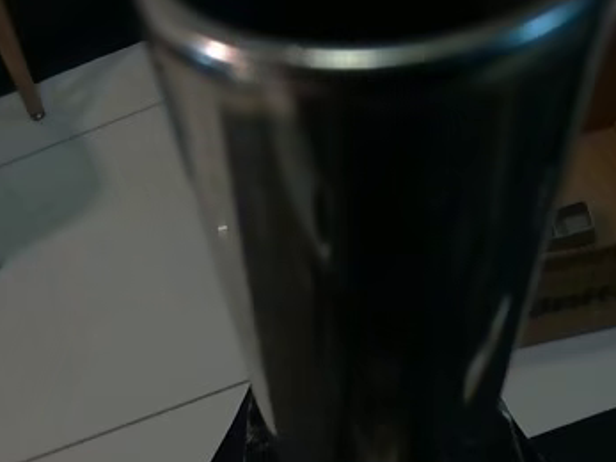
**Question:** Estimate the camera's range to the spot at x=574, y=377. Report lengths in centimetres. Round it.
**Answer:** 81 cm

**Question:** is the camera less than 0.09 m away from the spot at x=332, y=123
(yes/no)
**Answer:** Yes

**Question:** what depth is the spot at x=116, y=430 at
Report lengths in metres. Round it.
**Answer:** 0.91 m

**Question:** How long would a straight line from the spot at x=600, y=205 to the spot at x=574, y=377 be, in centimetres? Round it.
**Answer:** 24 cm

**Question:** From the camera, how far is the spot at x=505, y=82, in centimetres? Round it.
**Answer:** 5 cm

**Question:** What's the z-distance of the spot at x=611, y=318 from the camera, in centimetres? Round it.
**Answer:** 81 cm

